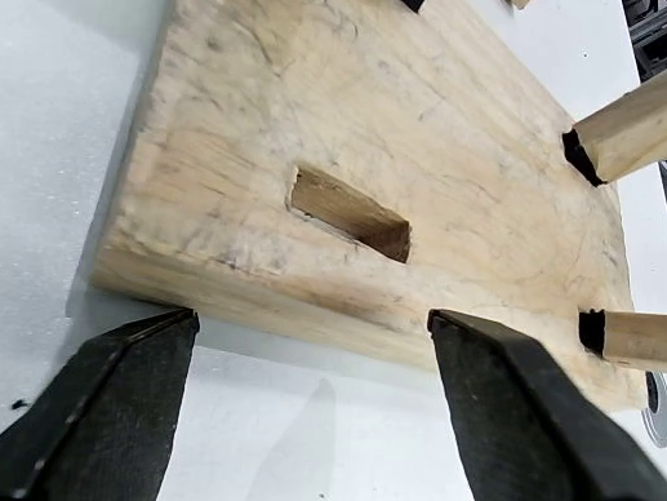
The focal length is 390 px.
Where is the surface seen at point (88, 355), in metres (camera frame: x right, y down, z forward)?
(-0.042, 0.018, 0.064)

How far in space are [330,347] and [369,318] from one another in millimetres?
24

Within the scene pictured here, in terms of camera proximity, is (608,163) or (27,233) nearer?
(27,233)

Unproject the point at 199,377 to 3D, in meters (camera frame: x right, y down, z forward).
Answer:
(-0.033, 0.031, 0.092)

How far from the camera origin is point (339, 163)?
0.345 feet

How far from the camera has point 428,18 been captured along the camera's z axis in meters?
0.149

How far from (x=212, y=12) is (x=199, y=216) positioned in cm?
5.0

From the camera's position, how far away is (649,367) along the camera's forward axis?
0.159 meters

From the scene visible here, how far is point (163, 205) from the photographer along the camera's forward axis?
0.076 metres

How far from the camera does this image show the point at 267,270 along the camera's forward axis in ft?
0.276

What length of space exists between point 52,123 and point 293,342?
78mm

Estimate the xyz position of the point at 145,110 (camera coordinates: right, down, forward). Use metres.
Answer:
(-0.038, -0.028, 0.081)

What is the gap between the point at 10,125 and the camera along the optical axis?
84 millimetres

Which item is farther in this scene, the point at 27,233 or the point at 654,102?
the point at 654,102

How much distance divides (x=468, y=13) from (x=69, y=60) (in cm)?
14.8

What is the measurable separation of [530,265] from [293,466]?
4.46 inches

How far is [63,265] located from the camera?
0.271 ft

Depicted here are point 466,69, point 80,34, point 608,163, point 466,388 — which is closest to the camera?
point 466,388

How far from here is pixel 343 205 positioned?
4.31 inches

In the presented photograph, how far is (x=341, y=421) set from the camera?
112mm

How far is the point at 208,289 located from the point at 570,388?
70 millimetres

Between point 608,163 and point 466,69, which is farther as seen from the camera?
point 608,163

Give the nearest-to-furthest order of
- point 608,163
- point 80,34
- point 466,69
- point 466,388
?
point 466,388, point 80,34, point 466,69, point 608,163
